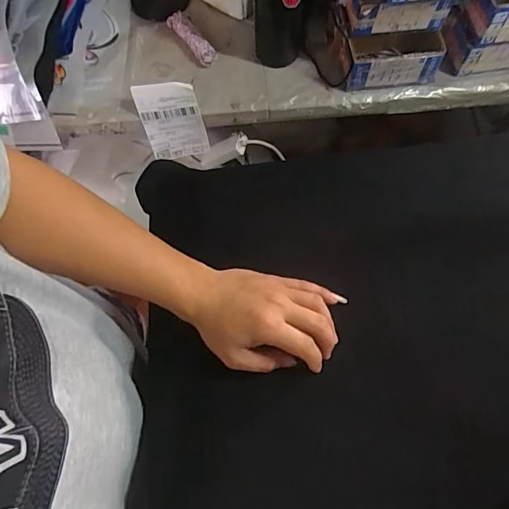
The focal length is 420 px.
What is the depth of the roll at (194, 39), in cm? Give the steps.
Opposite edges: (172, 15), (211, 64)
Physical size ≈ 11.5 cm
Size in the image = √((211 − 172)² + (64 − 15)²) = 63 px
Depth = focal length × physical size / size in the image = 420 × 11.5 / 63 = 76.7 cm
